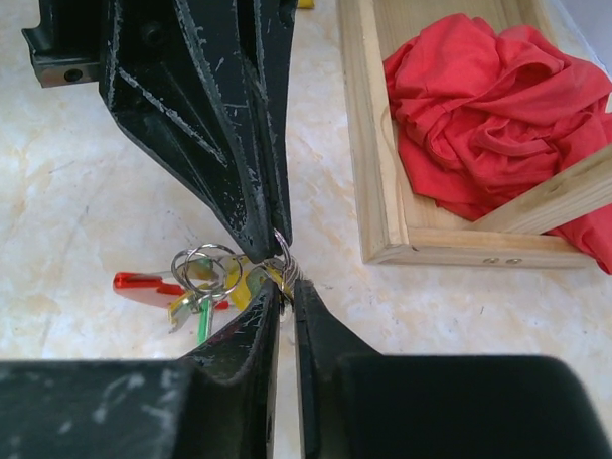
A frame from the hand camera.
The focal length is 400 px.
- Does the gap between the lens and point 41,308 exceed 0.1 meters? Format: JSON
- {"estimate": true}
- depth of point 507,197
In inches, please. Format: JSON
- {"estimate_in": 13.8}
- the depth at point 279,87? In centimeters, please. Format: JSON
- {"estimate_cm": 12.5}
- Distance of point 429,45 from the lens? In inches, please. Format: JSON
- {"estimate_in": 14.0}
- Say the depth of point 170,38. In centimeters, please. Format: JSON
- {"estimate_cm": 12.6}
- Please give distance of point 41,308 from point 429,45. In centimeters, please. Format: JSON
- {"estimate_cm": 37.5}
